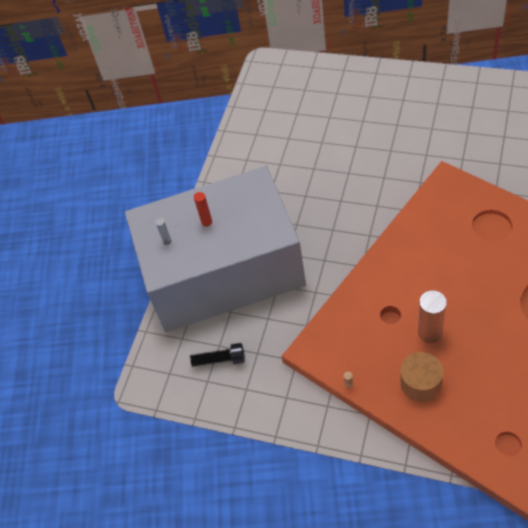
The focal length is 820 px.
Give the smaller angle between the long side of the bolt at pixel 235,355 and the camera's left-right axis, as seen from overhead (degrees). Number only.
6

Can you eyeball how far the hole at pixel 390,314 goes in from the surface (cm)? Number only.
0.7

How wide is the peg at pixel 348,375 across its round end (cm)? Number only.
0.5

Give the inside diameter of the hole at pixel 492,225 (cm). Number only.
2.4

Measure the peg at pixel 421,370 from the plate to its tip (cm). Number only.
1.5

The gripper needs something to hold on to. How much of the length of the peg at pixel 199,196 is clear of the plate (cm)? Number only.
2.5

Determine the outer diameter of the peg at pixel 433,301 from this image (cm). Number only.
1.4

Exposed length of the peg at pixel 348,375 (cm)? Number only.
1.2

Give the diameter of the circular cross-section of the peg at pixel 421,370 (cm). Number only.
2.3

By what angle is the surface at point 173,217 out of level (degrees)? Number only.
0

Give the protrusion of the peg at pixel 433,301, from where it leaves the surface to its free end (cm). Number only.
3.4

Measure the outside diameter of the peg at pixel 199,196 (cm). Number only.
0.7

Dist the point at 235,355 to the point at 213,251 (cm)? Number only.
6.3

